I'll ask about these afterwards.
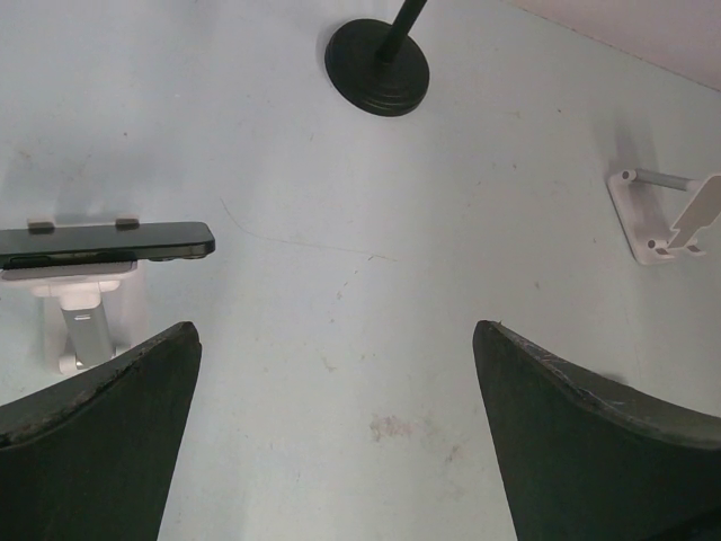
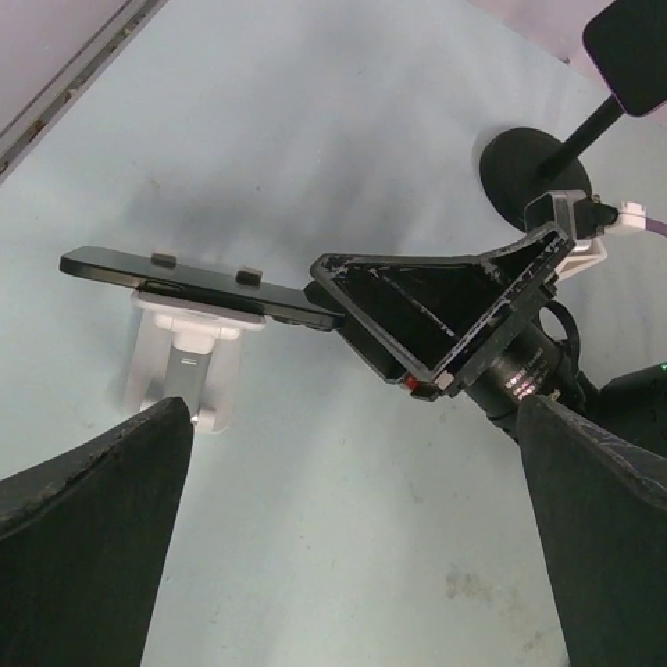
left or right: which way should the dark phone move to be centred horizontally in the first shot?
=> Right.
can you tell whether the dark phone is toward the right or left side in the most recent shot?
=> Right.
